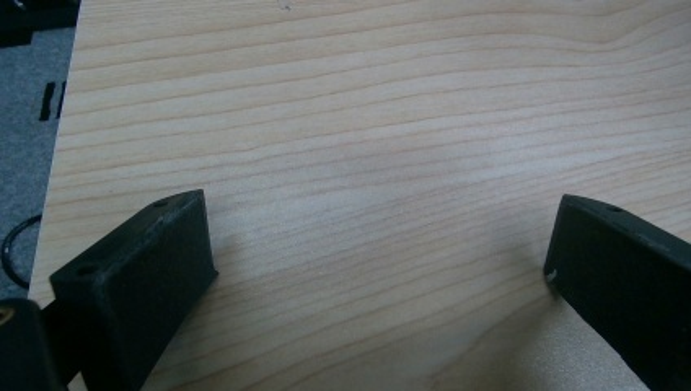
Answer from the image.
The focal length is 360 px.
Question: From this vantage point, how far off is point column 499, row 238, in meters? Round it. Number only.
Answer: 0.10

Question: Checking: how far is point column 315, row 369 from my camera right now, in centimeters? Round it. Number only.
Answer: 9

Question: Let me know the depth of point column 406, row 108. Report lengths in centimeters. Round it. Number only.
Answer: 12

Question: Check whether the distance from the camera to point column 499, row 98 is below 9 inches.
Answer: yes

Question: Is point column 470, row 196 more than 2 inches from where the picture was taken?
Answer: yes

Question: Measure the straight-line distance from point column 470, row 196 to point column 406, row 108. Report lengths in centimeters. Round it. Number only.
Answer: 4

